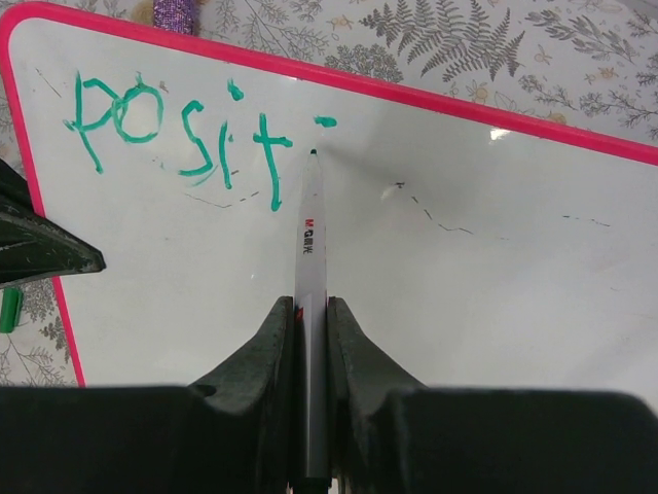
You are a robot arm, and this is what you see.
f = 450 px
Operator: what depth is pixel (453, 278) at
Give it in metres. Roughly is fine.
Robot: Roughly 0.22m from the viewpoint.
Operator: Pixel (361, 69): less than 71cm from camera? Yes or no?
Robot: yes
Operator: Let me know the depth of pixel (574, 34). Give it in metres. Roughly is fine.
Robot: It's 0.43m away.
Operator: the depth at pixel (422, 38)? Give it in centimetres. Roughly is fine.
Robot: Roughly 43cm.
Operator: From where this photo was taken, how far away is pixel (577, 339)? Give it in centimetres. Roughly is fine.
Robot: That's 23cm.
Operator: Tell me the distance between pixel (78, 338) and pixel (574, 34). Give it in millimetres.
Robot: I get 503mm.
